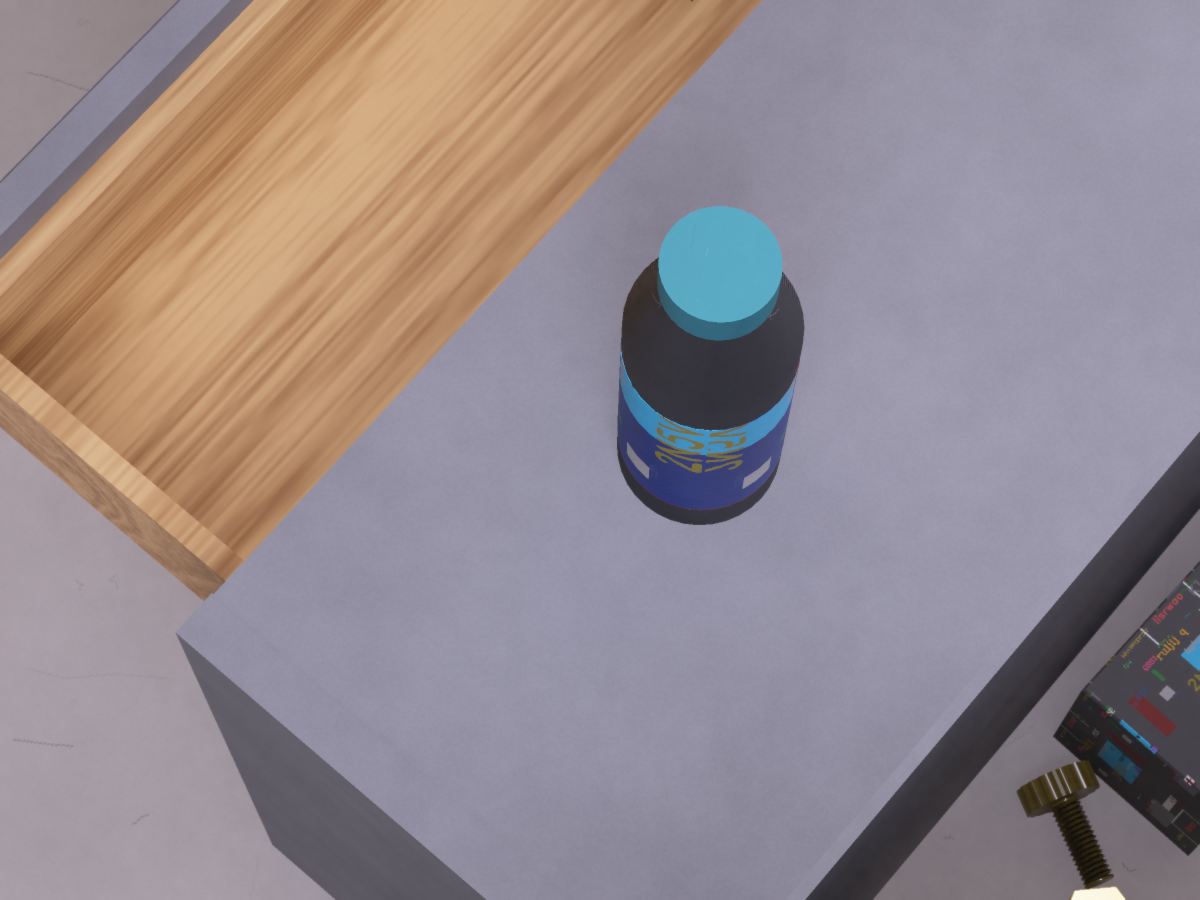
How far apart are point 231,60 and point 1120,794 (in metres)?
0.45

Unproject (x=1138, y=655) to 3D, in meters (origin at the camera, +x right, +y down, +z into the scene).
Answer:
(0.189, 0.072, 1.167)

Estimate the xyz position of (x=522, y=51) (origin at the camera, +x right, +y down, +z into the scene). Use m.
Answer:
(-0.025, -0.130, 1.082)

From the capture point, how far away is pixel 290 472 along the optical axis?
1.04 metres

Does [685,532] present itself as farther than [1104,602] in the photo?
No

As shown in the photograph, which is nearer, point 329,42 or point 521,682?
point 521,682

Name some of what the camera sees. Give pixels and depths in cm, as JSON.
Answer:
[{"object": "bottle", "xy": [708, 368], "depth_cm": 82.4}]

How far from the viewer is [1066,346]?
3.121ft

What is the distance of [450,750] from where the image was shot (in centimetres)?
91.4

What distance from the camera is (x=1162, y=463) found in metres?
0.94

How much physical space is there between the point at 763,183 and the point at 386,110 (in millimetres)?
163

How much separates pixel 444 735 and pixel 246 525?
0.479ft

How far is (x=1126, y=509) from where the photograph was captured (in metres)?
0.94

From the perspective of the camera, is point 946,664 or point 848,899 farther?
point 848,899

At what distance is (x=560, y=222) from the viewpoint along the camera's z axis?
96.2 cm

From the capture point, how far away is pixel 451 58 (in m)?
1.08

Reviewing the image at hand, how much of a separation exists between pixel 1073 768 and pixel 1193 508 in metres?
0.11

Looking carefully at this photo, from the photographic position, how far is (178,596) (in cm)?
124.8
